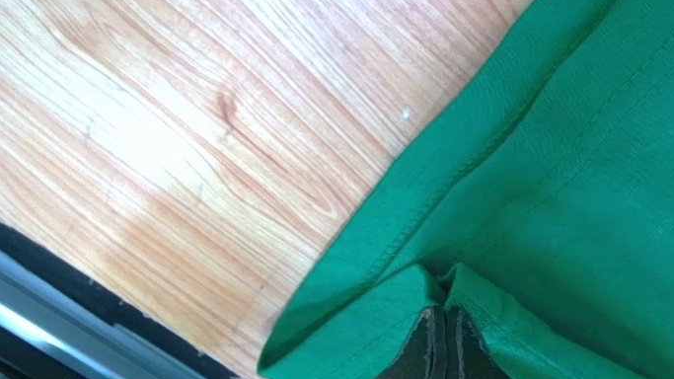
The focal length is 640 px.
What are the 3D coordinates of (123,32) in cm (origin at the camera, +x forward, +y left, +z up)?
(17.0, 5.0, 3.8)

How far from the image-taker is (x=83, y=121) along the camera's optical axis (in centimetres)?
18.9

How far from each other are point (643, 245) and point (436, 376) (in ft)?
0.276

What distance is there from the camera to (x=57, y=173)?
0.662 ft

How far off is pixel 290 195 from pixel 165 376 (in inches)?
4.70

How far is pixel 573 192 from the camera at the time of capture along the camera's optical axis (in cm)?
15.2

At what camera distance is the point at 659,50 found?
0.131m

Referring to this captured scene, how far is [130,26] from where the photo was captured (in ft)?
0.552

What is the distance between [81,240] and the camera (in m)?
0.214

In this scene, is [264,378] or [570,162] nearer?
[570,162]

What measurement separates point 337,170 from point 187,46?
46 mm

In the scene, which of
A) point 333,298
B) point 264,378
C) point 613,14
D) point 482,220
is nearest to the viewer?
point 613,14

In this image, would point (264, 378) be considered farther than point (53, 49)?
Yes

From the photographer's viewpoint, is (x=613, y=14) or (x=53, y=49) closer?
(x=613, y=14)

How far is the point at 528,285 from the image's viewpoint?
172 mm

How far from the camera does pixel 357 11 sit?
0.488 ft

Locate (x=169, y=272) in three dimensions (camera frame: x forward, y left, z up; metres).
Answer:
(0.211, 0.051, -0.027)

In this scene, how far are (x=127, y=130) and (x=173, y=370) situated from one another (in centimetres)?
11.5

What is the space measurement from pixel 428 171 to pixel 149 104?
0.246ft

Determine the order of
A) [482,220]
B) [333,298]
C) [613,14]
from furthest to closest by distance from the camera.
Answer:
[333,298], [482,220], [613,14]

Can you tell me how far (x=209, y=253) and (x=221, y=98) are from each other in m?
0.053

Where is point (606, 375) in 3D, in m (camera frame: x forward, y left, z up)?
(0.174, -0.079, -0.055)

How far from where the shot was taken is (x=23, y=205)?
0.213 metres
